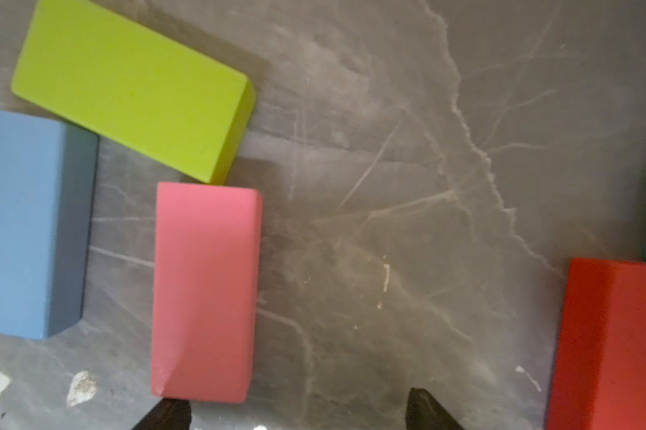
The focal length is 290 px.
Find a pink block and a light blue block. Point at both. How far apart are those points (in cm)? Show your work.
Pink block: at (205, 290), depth: about 7.3 cm
Light blue block: at (18, 220), depth: about 8.2 cm
Difference in the image plane: about 5.9 cm
Depth difference = 8.2 - 7.3 = 0.9 cm
Distance = sqrt(difference in the image plane^2 + depth difference^2) = sqrt(5.9^2 + 0.9^2) = 6.0 cm
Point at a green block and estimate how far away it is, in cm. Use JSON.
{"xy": [132, 83], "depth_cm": 7.9}
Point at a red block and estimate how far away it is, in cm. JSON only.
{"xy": [623, 364], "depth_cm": 8.4}
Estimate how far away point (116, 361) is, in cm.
9.8
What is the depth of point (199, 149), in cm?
8.0
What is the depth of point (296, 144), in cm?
9.2
